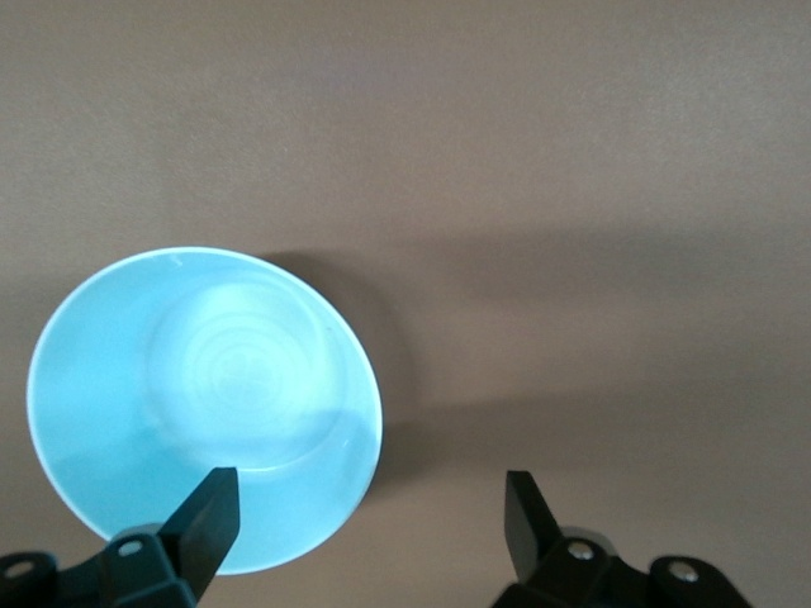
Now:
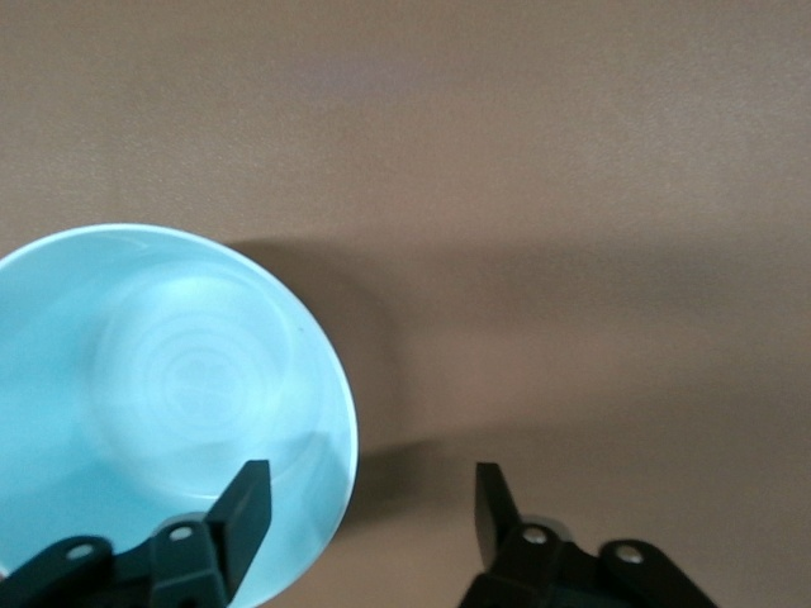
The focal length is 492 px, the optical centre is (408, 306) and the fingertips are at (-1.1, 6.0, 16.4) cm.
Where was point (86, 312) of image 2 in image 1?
[143, 318]
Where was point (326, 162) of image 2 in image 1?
[343, 170]
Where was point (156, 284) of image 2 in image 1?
[203, 290]
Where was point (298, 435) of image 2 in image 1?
[326, 415]
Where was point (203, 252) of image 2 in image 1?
[241, 264]
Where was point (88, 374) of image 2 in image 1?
[145, 369]
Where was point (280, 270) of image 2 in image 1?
[310, 275]
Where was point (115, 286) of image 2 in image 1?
[168, 295]
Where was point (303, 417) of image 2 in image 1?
[331, 400]
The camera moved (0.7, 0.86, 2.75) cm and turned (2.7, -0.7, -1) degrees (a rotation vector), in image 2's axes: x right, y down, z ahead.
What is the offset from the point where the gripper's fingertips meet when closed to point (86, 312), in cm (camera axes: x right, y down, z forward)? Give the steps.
Match in image 1: (143, 318)
Lens distortion: small
With the camera's turn undone = (143, 318) rotated by (-2.7, 0.7, 1) degrees = (150, 337)
Shift in x = 150 - 86 = 64 px
Pixels from centre = 150 - 408 = -258 px
Depth = (focal length * move right - pixels from centre * move ahead) / shift = (492 * 0.7 - (-258) * 2.75) / 64 = (344.4 - (-709.5)) / 64 = 1053.9 / 64 = 16.5 cm
Right of the camera: about -11.0 cm
Down from the camera: about 0.2 cm
Offset = (right, down, depth) - fingertips = (-11.0, 0.2, 16.5) - (-1.1, 6.0, 16.4) = (-9.9, -5.8, 0.1) cm
Between the fingers? no
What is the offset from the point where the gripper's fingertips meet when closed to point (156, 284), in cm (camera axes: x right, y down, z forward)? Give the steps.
Match in image 1: (203, 290)
Lens distortion: small
With the camera's turn undone = (203, 290) rotated by (-2.7, 0.7, 1) degrees = (210, 310)
Shift in x = 210 - 156 = 54 px
Pixels from centre = 210 - 408 = -198 px
Depth = (focal length * move right - pixels from centre * move ahead) / shift = (492 * 0.7 - (-198) * 2.75) / 54 = (344.4 - (-544.5)) / 54 = 888.9 / 54 = 16.5 cm
Right of the camera = (x - centre x) * depth / focal length = (156 - 408) * 16.5 / 492 = -8.5 cm
Down from the camera = (y - centre y) * depth / focal length = (284 - 306) * 16.5 / 492 = -0.7 cm
Offset = (right, down, depth) - fingertips = (-8.5, -0.7, 16.5) - (-1.1, 6.0, 16.4) = (-7.4, -6.7, 0.1) cm
Between the fingers? no
